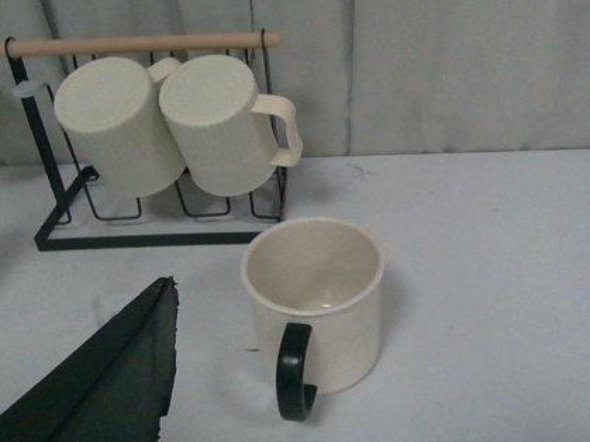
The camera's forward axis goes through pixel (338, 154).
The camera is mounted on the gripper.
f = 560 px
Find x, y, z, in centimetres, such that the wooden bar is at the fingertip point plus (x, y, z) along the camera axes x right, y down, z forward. (-17.8, -11.7, 38.2)
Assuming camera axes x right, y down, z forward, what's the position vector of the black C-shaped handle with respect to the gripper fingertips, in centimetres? (-3.4, 9.9, 21.8)
